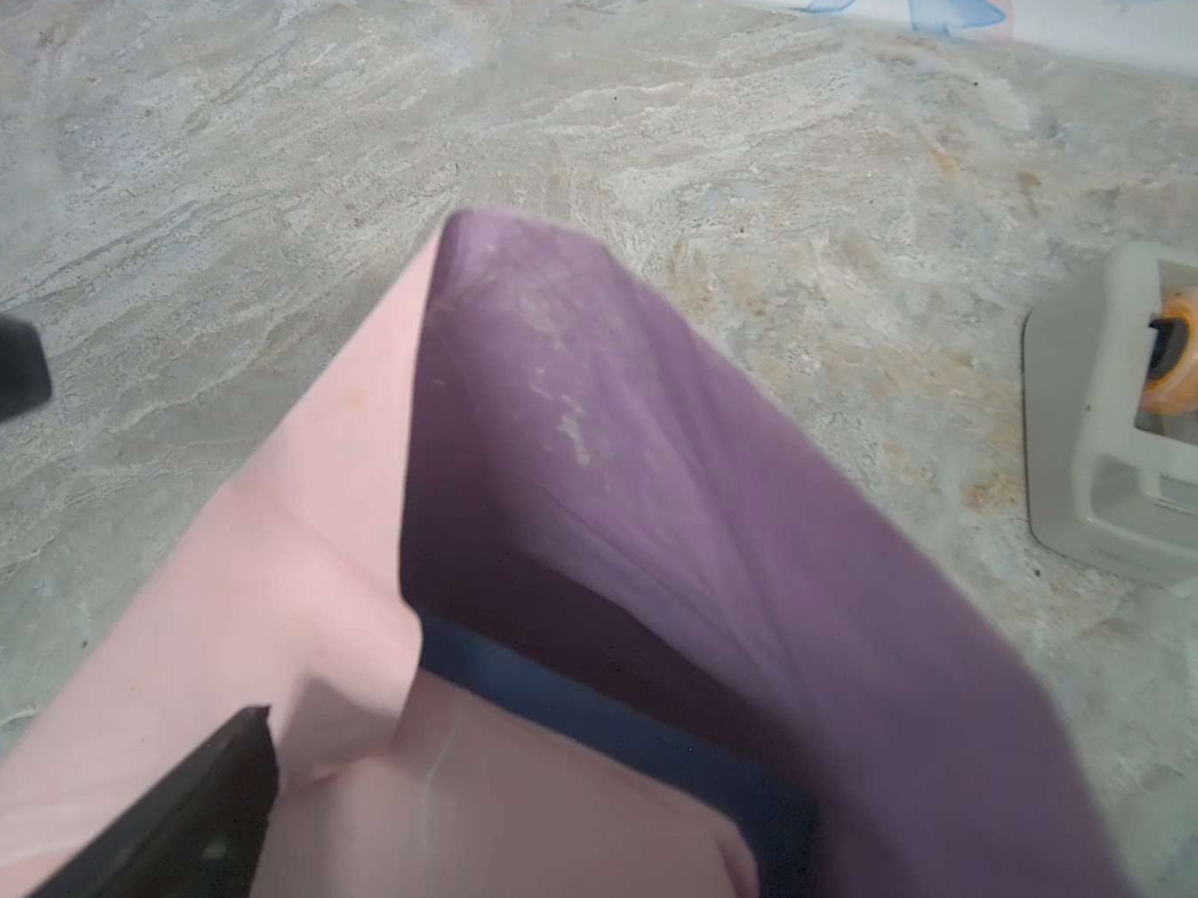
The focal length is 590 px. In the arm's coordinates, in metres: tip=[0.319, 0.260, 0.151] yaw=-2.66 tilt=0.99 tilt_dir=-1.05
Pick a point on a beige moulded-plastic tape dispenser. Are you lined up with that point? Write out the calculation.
Beige moulded-plastic tape dispenser: pixel (1149, 336)
Going straight down, the gripper lands at: (568, 757)
Gap right in the picture ≈ 0.225 m
Gap up in the picture ≈ 0.127 m
Picture right, in the arm's axes = (cos(yaw), sin(yaw)) = (cos(-2.66), sin(-2.66)) = (-0.886, -0.463)
Picture up, in the arm's axes = (-sin(yaw), cos(yaw)) = (0.463, -0.886)
Move = gap right · picture right + gap up · picture up = 0.225 · (-0.886, -0.463) + 0.127 · (0.463, -0.886) = (-0.141, -0.217) m
Goal = tip + move = (0.319, 0.260) + (-0.141, -0.217) = (0.178, 0.043) m
Distance to move = √((-0.141)² + (-0.217)²) = 0.259 m
Lined up (within 0.02 m)? 0.259 ≥ 0.02, so no
